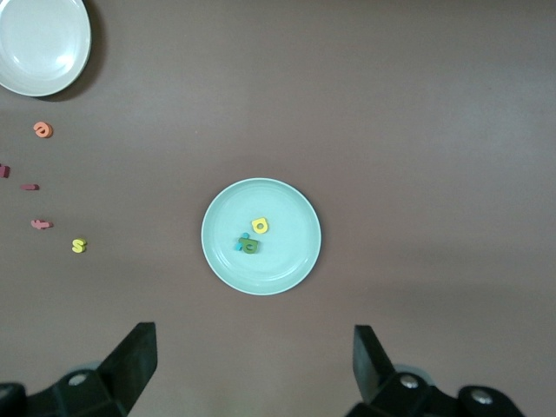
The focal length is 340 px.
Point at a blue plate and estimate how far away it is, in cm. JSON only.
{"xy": [287, 254], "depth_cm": 57.8}
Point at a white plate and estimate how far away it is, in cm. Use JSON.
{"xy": [45, 34], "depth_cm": 54.8}
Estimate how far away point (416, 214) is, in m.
0.56
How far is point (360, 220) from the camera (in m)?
0.56
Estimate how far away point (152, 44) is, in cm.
54.4
